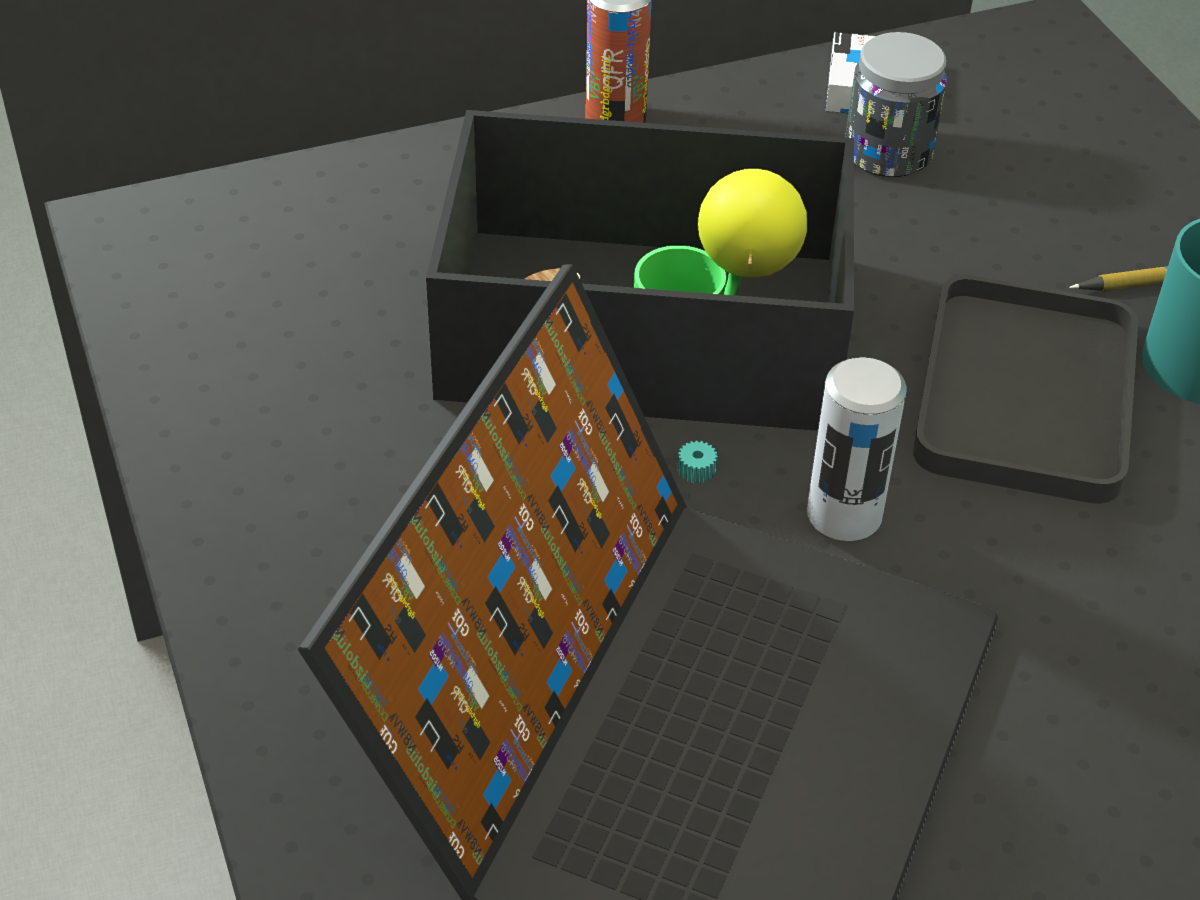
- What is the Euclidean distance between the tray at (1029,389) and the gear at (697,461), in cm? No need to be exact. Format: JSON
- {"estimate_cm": 27}
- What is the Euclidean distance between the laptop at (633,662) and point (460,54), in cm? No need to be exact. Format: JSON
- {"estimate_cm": 82}
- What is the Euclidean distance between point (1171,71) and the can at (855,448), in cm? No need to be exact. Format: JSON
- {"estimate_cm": 212}
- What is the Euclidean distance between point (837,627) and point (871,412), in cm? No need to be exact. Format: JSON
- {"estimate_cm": 15}
